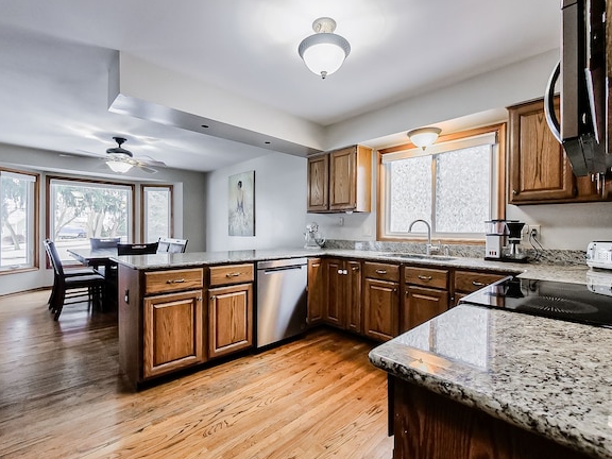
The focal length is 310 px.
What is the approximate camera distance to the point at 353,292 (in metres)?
3.06

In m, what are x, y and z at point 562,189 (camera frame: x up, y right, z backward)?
(0.27, 1.74, -2.01)

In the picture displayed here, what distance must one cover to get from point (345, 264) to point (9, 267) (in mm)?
5743

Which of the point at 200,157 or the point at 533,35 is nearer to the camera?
the point at 533,35

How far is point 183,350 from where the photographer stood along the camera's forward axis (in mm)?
2372

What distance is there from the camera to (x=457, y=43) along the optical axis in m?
2.05

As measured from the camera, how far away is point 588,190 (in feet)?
6.36

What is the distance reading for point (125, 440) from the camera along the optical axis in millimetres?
1667

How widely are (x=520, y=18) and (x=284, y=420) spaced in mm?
2779

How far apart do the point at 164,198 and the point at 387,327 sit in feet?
18.9

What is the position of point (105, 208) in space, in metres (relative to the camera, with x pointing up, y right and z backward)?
(0.41, -3.97, -6.28)

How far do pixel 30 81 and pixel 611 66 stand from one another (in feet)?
12.4

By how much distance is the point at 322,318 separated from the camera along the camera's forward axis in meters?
3.32

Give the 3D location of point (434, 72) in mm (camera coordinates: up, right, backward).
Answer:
(1251, 1030, -2432)

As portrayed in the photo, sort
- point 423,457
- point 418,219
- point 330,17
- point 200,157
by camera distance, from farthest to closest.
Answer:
point 200,157
point 418,219
point 330,17
point 423,457

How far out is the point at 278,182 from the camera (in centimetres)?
479

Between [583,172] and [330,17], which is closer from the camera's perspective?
[583,172]

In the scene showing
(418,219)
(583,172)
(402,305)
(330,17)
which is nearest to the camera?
(583,172)

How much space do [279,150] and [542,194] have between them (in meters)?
2.68

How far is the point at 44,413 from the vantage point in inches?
75.8

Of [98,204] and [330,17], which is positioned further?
[98,204]

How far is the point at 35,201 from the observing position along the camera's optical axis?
18.1 ft

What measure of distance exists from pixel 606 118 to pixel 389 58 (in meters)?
1.99
